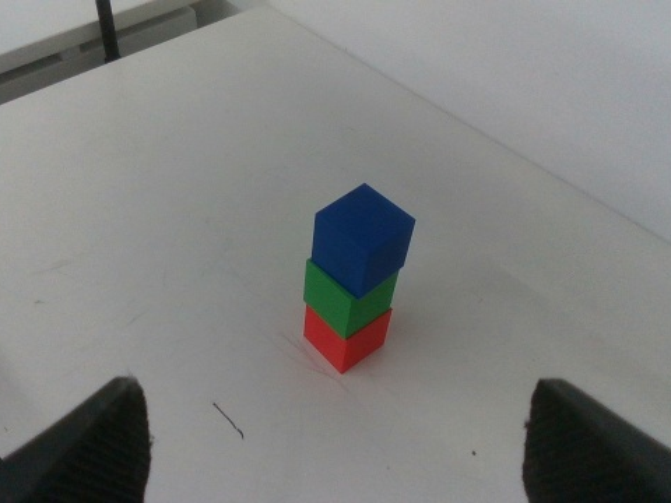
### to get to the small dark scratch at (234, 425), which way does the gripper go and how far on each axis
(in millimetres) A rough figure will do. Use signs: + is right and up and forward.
-64, -225, +311

